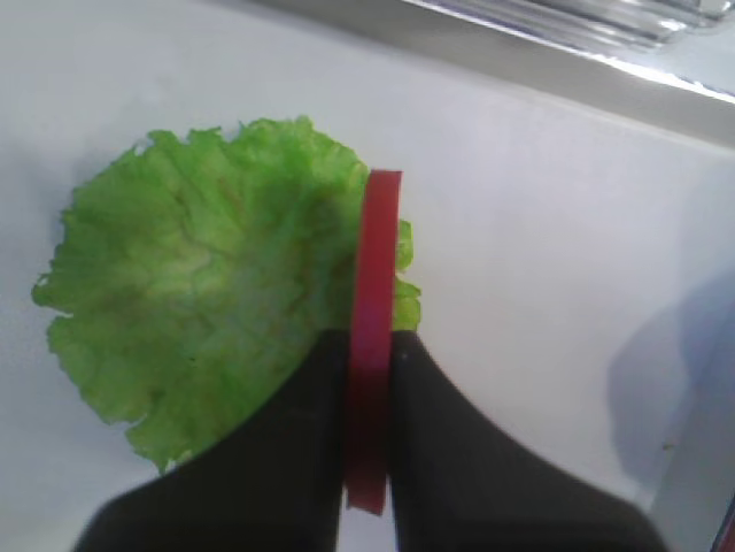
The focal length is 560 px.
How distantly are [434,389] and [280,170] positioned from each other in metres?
0.112

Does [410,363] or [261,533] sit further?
[410,363]

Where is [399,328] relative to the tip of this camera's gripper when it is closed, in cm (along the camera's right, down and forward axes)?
(1.0, -1.0, 6.3)

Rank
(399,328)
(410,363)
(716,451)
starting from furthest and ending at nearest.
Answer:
1. (716,451)
2. (399,328)
3. (410,363)

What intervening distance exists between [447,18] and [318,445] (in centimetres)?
15.6

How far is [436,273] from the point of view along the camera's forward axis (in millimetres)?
201

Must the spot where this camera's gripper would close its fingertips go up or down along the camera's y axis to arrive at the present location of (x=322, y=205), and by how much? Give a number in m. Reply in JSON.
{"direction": "up", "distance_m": 0.051}

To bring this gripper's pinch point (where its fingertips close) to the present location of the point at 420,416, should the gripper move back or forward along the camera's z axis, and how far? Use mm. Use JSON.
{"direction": "back", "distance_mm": 37}

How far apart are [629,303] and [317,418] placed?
158 millimetres

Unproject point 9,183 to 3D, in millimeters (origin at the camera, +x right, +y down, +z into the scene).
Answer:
(-124, -26, 194)

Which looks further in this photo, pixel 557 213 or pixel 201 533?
pixel 557 213

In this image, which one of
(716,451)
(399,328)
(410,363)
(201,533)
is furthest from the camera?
(716,451)

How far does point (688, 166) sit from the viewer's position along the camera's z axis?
0.195m

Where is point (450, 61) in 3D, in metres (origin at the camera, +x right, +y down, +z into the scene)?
(0.027, -0.066, 0.189)

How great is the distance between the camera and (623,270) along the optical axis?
0.660 ft

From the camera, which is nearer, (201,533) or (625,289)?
(201,533)

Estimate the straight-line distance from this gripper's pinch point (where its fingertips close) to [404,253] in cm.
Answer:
7.6

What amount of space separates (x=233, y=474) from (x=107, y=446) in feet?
0.567

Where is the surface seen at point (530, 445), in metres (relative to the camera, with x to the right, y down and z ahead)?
(0.060, 0.070, 0.211)

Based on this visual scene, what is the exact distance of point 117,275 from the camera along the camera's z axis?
18.9 cm

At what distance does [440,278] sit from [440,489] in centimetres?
14.3

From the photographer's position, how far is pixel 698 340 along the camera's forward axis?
8.07 inches

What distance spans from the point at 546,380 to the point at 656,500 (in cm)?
6.5

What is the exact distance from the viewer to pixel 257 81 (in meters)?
0.189

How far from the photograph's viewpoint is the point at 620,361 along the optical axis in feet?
0.677

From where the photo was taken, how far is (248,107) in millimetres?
191

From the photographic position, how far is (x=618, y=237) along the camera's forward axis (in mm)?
199
